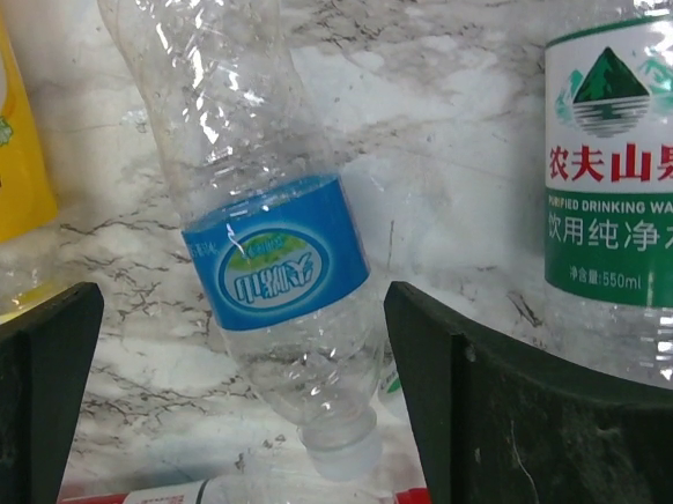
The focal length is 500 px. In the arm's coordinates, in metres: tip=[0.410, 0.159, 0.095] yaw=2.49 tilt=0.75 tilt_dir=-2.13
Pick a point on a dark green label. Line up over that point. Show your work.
Dark green label: at (649, 250)
Going straight down, the gripper lands at: (246, 276)
Gap right in the picture: about 0.130 m
Gap up in the picture: about 0.010 m
Picture right, in the arm's axes = (cos(yaw), sin(yaw)) = (cos(2.49), sin(2.49)) = (-0.795, 0.606)
Picture up, in the arm's axes = (-sin(yaw), cos(yaw)) = (-0.606, -0.795)
Move = gap right * picture right + gap up * picture up = 0.130 * (-0.795, 0.606) + 0.010 * (-0.606, -0.795) = (-0.109, 0.071) m
Target = tip + move = (0.410, 0.159) + (-0.109, 0.071) = (0.301, 0.230) m
Distance to move = sqrt((-0.109)^2 + 0.071^2) = 0.130 m
Lined up before moving (within 0.02 m)? 0.130 >= 0.02, so no
